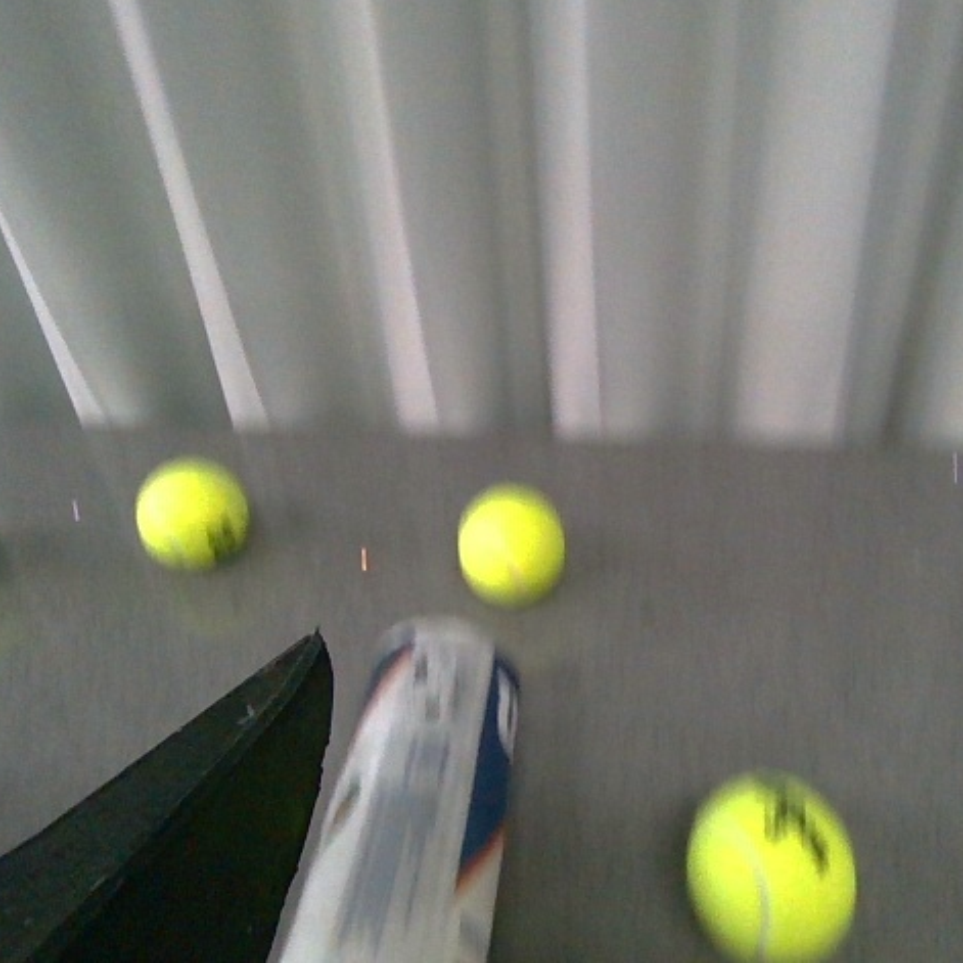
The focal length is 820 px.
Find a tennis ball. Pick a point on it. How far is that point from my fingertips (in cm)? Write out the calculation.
Where the fingertips would meet: pixel (655, 665), depth ≈ 10.0 cm
Tennis ball: pixel (769, 859), depth ≈ 31.0 cm
Ahead = object depth - fingertip depth = 31.0 - 10.0 = 21.0 cm
Right of the fingertips ≈ 6.0 cm
Down from the fingertips ≈ 12.2 cm
Straight-line distance = √(ahead² + right² + down²) = √(21.0² + 6.0² + 12.2²) = 25.0 cm
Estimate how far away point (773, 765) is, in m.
0.422
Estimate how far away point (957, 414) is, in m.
0.700
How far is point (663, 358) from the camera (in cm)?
69.5
